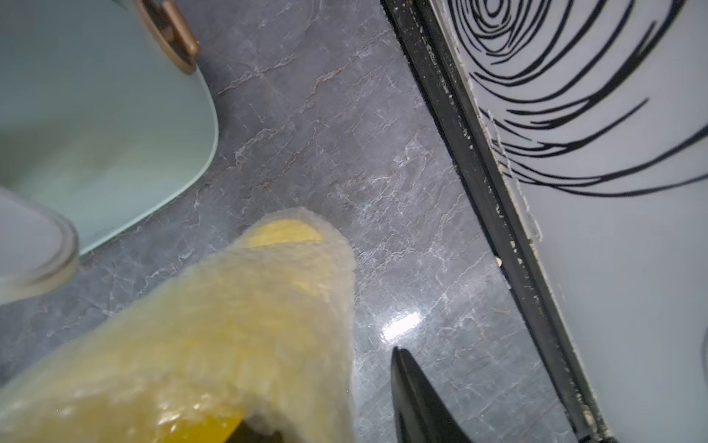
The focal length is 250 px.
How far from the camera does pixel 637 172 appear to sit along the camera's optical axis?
145 millimetres

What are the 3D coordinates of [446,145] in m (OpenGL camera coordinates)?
(0.087, 0.061, -0.216)

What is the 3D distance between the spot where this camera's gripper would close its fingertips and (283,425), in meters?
0.028

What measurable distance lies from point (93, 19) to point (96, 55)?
0.074 feet

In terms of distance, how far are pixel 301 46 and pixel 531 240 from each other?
269 millimetres

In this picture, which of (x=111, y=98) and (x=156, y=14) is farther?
(x=111, y=98)

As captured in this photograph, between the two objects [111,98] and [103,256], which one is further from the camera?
[103,256]

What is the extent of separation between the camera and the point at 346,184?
0.213 m

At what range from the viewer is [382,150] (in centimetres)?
21.1

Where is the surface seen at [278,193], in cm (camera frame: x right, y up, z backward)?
(-5.8, 2.2, -21.1)

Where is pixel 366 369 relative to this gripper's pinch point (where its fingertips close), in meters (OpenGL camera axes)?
(0.019, -0.085, -0.146)

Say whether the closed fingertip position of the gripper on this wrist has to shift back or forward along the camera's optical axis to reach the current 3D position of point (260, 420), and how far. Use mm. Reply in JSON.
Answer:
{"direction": "back", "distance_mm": 32}

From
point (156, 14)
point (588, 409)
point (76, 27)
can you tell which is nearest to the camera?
point (156, 14)

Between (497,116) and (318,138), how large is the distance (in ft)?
0.524

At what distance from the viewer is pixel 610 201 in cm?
16.7

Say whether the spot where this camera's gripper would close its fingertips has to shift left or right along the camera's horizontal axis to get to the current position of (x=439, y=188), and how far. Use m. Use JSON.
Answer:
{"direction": "right", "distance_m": 0.081}

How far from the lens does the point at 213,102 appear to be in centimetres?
19.7

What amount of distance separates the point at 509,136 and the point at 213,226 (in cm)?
26.8

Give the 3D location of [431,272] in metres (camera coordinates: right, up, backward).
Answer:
(0.079, -0.045, -0.231)

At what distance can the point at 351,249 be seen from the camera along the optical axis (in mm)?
222

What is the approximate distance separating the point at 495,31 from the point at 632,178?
130 millimetres

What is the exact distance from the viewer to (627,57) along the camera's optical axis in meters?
0.125

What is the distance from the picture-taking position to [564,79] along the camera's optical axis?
157 millimetres

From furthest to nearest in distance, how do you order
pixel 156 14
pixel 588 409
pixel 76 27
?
1. pixel 588 409
2. pixel 76 27
3. pixel 156 14

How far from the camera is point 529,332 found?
247 mm

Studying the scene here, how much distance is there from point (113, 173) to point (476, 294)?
0.330 metres
